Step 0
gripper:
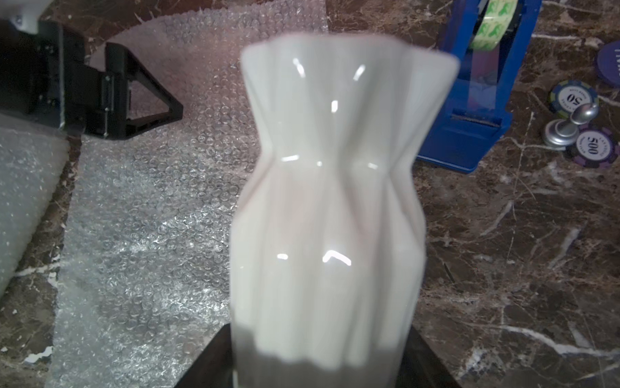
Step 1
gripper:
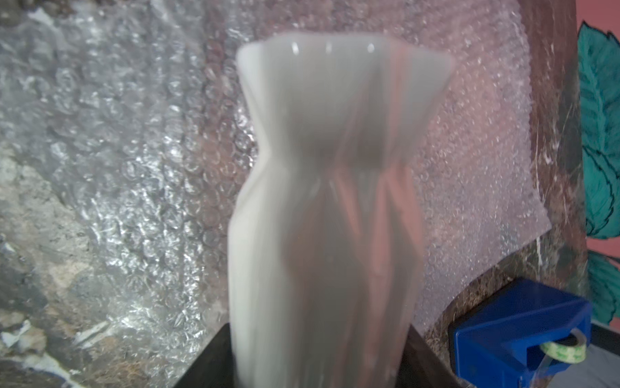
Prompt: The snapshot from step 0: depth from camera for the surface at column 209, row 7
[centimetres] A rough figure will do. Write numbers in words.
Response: thirty-one centimetres

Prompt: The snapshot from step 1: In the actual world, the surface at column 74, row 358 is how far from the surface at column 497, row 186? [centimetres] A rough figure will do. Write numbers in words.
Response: thirty-nine centimetres

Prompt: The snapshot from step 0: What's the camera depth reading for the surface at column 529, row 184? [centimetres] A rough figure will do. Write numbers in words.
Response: twenty-one centimetres

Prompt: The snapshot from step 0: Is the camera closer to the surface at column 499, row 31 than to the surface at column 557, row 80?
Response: yes

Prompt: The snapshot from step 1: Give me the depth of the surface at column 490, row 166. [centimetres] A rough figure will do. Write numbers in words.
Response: twenty-six centimetres

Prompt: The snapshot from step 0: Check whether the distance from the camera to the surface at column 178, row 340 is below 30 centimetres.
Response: yes

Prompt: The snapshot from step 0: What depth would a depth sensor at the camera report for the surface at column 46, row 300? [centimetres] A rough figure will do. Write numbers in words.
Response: twenty-three centimetres

